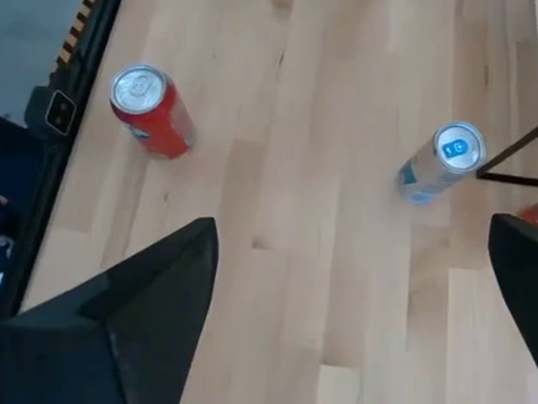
From the tips of the fingers, how far forward along the approach axis is the red canned beverage at (148,105) (inches)?
Answer: About 11.9in.
Is the red canned beverage at (148,105) located on the left relative to the gripper in this image?
Answer: Yes.
